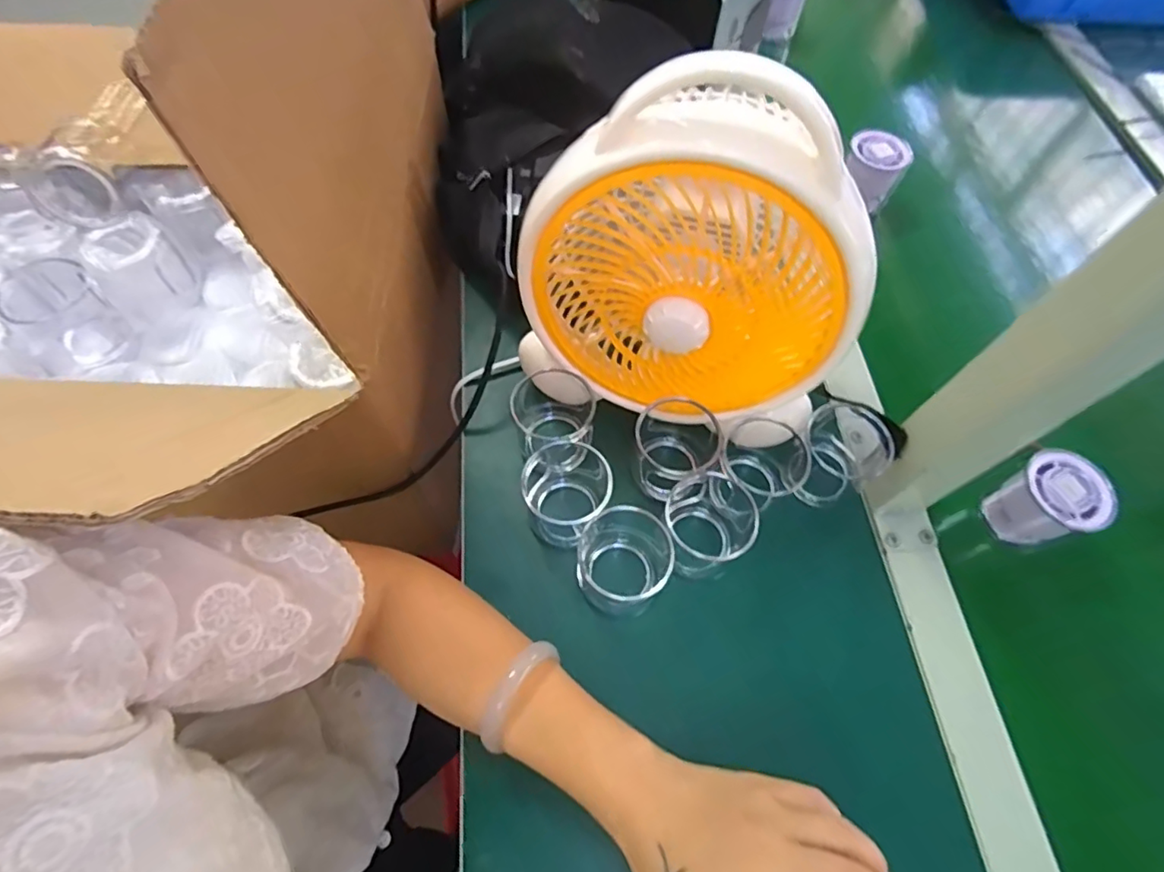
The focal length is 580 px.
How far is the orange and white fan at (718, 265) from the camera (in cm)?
37.3
